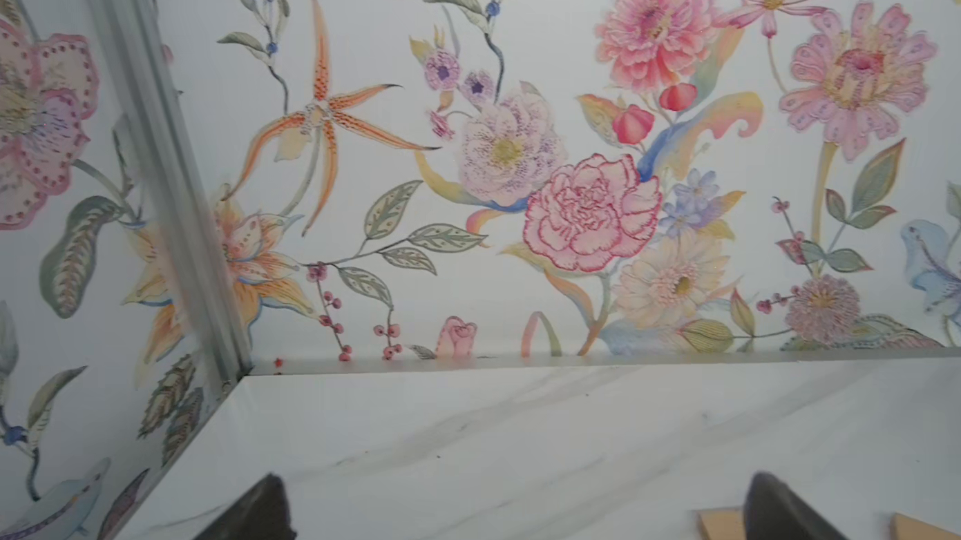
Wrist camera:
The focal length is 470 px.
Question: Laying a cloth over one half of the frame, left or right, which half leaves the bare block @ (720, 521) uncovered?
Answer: left

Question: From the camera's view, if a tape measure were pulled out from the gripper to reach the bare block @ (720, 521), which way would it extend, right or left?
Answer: right

